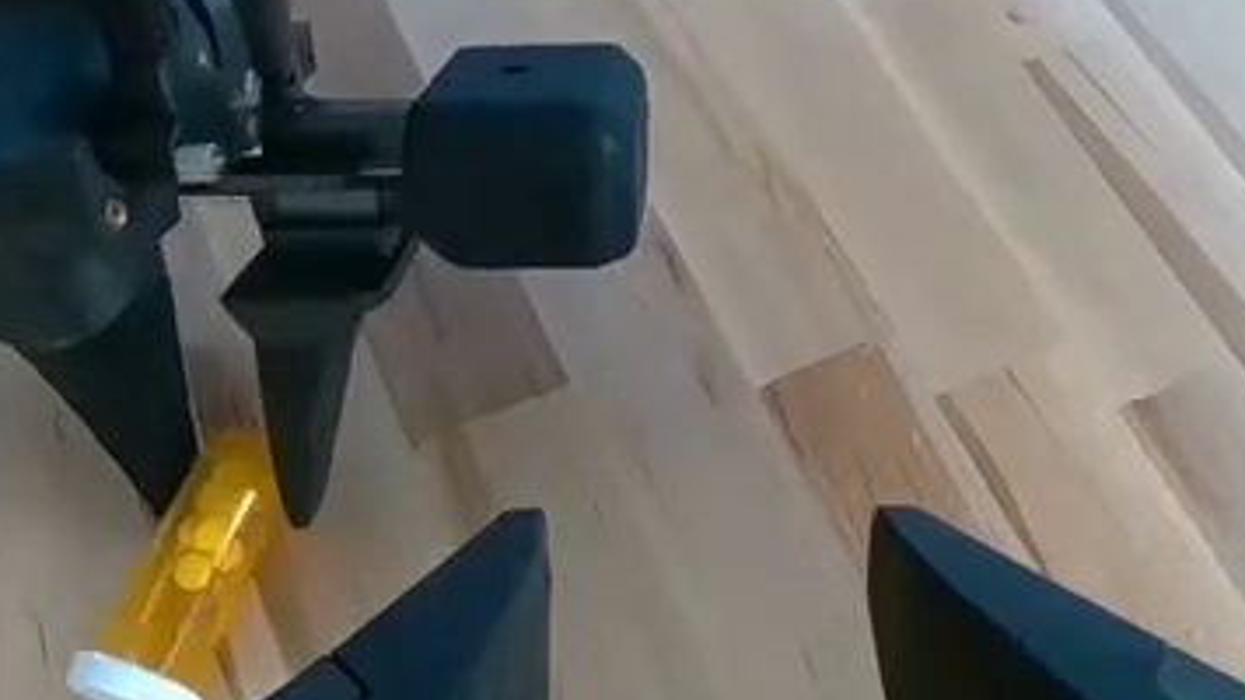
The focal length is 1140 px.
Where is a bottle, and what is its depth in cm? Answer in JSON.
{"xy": [197, 526], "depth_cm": 24.7}
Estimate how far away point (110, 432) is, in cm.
23.9
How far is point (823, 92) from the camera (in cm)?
34.2
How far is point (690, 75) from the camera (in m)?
0.339
